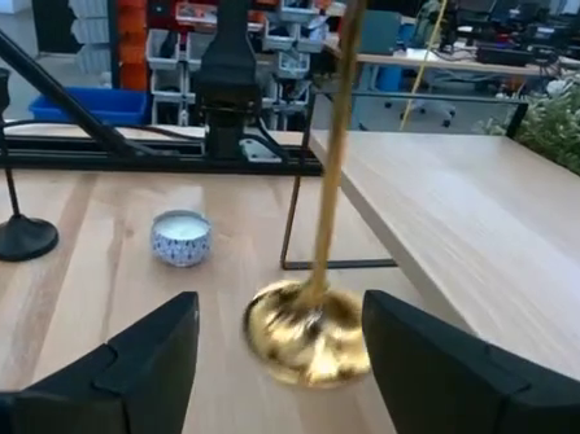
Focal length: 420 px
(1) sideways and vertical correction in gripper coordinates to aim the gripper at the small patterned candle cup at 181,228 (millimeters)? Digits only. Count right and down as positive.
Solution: [-67, 85]
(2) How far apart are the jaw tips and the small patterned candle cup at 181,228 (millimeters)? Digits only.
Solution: 315
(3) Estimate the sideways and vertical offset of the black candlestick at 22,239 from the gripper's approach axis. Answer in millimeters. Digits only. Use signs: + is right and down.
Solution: [-225, 95]
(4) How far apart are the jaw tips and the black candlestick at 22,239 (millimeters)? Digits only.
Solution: 381
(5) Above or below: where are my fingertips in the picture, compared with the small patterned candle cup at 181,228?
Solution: below
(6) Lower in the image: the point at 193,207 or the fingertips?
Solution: the fingertips
